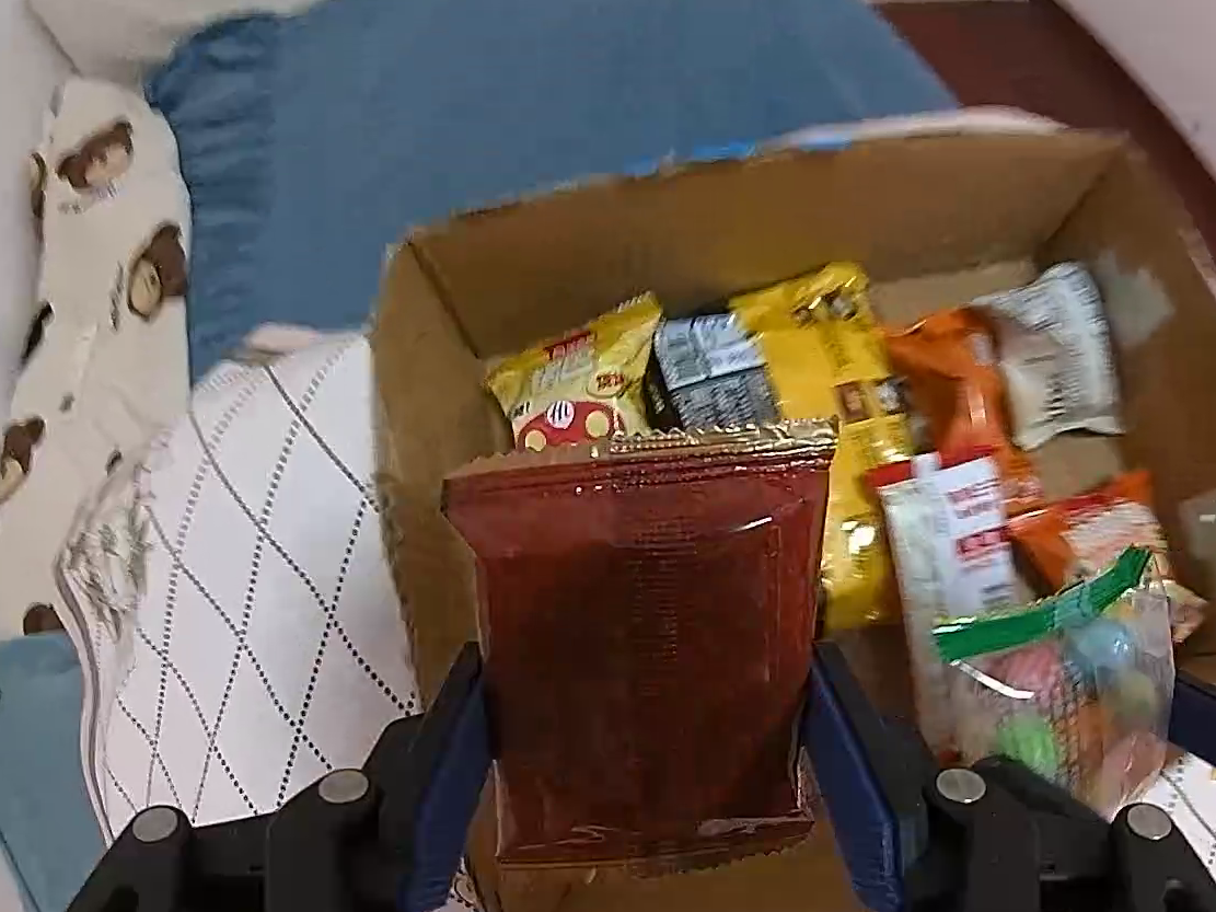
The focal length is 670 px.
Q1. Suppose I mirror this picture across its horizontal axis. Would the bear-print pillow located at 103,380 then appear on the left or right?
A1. Left

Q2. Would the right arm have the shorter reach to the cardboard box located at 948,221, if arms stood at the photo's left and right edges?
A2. Yes

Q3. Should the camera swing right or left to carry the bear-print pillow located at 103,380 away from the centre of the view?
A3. Right

